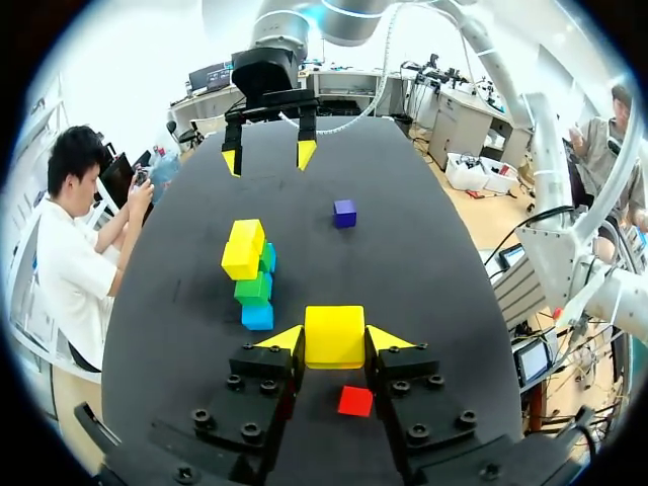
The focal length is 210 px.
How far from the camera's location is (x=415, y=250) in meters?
0.31

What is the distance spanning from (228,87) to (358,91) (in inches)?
62.85

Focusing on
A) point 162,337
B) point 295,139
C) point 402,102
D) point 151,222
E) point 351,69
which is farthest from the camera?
point 402,102

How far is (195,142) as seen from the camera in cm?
182.3

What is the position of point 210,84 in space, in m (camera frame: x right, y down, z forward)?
(-1.526, -2.009, 1.701)

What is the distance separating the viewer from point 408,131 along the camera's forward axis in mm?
2117

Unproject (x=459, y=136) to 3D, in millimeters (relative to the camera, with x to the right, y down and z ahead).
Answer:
(1120, -1000, 1478)

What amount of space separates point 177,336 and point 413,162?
0.59 meters

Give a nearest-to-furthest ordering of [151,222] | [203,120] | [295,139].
[151,222], [295,139], [203,120]

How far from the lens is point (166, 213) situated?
0.37 metres

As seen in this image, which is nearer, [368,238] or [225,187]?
[368,238]

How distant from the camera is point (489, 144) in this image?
1530 millimetres

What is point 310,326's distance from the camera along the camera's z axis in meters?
0.11

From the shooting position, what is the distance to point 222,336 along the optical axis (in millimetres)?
231

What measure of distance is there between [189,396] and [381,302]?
287 millimetres

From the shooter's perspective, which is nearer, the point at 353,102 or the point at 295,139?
the point at 295,139

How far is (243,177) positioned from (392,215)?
1.073 feet

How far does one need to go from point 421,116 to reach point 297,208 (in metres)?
2.42

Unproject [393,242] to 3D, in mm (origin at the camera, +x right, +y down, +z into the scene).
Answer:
(92, -8, 321)

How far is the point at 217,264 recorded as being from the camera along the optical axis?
296 millimetres

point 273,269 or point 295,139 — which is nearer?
point 273,269

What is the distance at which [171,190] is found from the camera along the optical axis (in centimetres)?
42.1

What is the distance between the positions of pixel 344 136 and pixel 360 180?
22.6 centimetres
